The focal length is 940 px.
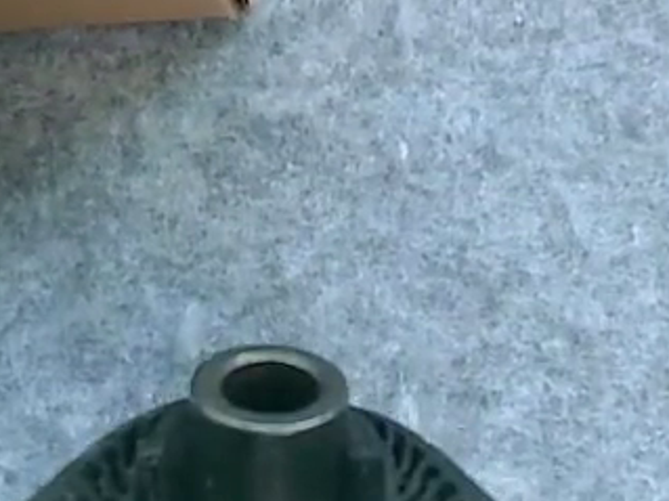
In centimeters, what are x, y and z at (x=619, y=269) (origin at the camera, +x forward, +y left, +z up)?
(17.5, -5.3, -0.4)

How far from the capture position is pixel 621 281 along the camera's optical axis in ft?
0.57

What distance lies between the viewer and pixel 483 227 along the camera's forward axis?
0.18 metres

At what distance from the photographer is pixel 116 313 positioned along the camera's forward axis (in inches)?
7.33

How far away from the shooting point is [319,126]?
0.19 metres

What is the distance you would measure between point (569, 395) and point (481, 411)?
0.054 ft

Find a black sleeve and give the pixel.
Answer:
(263, 481)

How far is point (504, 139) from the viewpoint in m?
0.18

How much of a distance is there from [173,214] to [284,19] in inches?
1.80

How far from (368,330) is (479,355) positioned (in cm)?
2.1

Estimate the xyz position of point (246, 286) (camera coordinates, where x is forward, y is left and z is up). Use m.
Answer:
(0.184, 0.017, -0.007)

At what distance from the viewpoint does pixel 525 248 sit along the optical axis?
17.8 cm

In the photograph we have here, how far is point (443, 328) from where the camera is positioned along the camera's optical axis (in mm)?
177

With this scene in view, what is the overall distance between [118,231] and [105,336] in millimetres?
21

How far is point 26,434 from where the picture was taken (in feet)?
0.60
